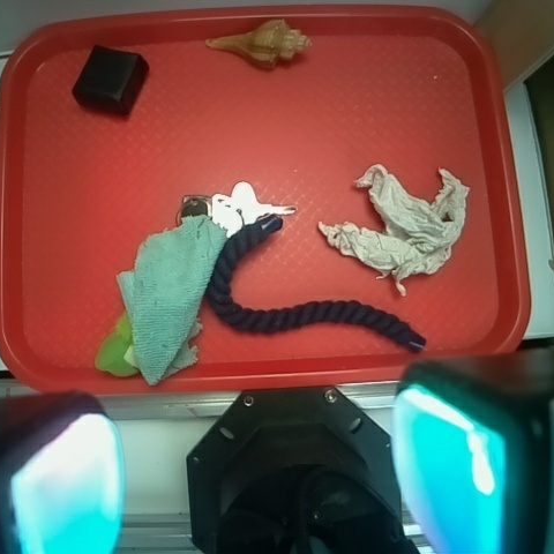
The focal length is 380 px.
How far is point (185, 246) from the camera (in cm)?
25.7
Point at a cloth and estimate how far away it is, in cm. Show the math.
Pixel: (419, 237)
Opposite edges: (358, 180), (447, 259)
Apparent size = sqrt((447 - 358)**2 + (259 - 180)**2) = 119 px
True size ~ 9.1 cm
Depth = focal length * true size / apparent size = 380 * 9.1 / 119 = 29.1 cm
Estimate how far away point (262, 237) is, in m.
0.271
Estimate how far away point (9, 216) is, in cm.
28.2
